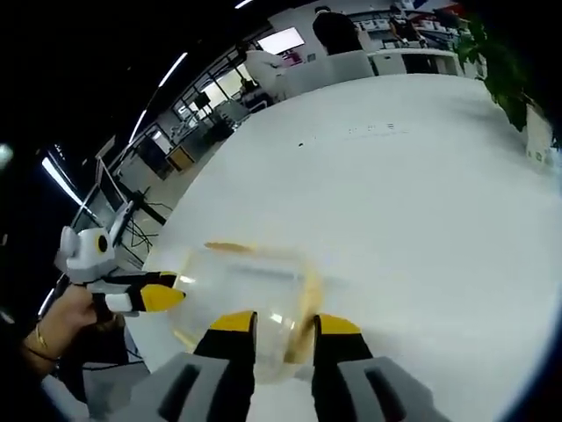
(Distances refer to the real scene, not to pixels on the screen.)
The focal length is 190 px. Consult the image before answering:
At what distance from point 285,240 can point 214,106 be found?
17.283 ft

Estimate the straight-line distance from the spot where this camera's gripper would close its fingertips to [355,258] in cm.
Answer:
9.4

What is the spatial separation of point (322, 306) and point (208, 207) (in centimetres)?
38.0

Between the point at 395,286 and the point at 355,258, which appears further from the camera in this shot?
the point at 355,258

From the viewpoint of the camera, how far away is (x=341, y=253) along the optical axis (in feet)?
0.67

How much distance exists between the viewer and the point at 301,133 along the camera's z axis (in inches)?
17.80

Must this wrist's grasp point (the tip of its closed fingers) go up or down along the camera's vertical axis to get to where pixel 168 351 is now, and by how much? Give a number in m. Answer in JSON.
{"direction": "down", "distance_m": 0.166}

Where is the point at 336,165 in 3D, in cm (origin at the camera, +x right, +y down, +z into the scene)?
(9.3, -10.3, 29.9)

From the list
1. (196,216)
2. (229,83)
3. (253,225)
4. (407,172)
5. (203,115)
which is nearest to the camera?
(407,172)

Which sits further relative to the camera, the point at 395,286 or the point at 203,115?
the point at 203,115

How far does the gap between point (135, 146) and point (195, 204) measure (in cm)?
600.0

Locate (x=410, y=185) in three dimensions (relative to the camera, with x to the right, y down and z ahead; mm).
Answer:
(172, -54, 203)

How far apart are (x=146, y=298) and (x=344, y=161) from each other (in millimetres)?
350

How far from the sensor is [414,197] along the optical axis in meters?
0.19

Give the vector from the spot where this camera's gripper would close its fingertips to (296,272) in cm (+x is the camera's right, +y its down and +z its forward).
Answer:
(0.4, -0.1, 7.8)

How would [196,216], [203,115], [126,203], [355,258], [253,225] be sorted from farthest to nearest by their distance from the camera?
[203,115] > [126,203] > [196,216] > [253,225] > [355,258]

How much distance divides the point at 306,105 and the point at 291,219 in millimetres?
574

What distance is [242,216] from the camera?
339 millimetres

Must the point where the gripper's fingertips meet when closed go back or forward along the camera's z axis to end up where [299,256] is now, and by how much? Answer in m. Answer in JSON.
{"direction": "forward", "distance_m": 0.099}

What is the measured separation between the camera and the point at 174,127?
12.801ft

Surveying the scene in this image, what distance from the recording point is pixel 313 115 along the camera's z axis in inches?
19.81

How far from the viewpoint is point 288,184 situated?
1.087 ft

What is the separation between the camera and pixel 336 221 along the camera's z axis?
23.1cm

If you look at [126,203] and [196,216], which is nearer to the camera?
[196,216]

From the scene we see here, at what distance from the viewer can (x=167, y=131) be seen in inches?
170.73

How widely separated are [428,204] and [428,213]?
0.01 metres

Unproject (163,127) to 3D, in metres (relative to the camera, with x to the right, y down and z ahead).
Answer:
(-3.657, -3.002, 4.231)
